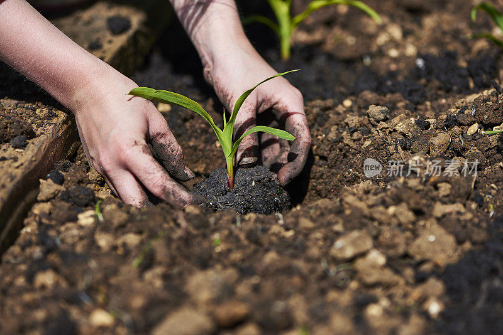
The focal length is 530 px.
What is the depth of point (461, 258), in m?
0.406
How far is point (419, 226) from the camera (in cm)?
42.7
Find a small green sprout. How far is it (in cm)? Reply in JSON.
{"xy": [227, 123], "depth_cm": 50.2}
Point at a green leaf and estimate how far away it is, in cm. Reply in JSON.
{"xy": [183, 103], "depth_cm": 49.8}
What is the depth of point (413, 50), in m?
0.700
